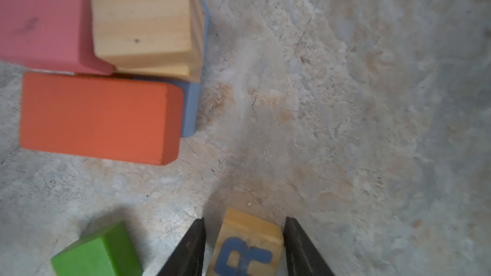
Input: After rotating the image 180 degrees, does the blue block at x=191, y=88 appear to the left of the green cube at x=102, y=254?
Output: yes
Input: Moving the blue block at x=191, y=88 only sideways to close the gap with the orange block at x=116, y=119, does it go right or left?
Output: left
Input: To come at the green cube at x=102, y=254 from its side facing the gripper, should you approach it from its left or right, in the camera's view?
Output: right
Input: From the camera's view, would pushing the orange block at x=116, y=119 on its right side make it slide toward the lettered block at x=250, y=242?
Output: no
